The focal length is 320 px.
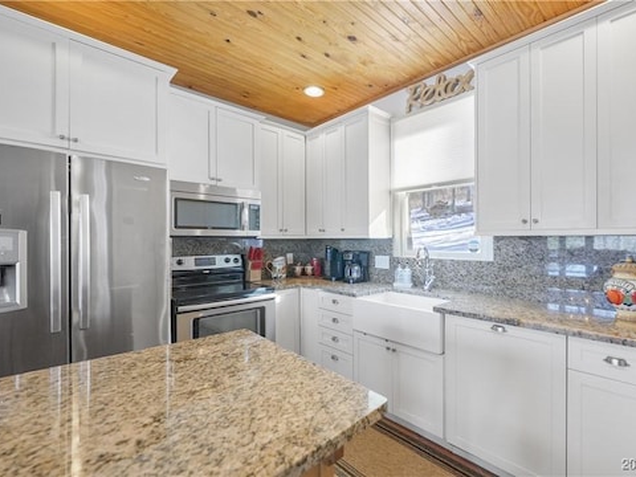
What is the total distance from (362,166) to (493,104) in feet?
3.81

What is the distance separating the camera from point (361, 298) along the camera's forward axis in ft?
7.96

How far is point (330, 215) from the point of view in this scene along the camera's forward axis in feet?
10.4

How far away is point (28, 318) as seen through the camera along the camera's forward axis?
1.78 metres

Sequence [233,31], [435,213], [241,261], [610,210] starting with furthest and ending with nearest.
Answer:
[241,261] → [435,213] → [233,31] → [610,210]

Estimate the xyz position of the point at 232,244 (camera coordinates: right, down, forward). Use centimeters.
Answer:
(-79, 6, 322)

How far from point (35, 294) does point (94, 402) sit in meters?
1.24

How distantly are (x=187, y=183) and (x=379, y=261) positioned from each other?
5.72ft

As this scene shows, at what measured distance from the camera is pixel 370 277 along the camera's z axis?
3.10 m

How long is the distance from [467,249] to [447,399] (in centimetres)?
108

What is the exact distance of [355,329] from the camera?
243 cm

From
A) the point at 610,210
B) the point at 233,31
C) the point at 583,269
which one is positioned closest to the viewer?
the point at 610,210

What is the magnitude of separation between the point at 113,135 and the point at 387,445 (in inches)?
101

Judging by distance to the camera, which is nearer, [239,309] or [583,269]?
[583,269]

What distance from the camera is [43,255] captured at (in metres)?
1.81

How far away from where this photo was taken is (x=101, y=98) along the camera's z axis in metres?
2.08

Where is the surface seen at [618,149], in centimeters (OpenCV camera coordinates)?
(149, -44, 142)

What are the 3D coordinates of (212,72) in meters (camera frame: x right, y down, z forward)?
(-0.84, -1.37, 2.78)

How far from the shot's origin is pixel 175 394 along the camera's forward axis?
35.8 inches

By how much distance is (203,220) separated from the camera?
2.70 meters

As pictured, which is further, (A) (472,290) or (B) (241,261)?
(B) (241,261)

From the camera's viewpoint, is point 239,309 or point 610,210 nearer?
point 610,210

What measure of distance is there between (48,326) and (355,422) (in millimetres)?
1814
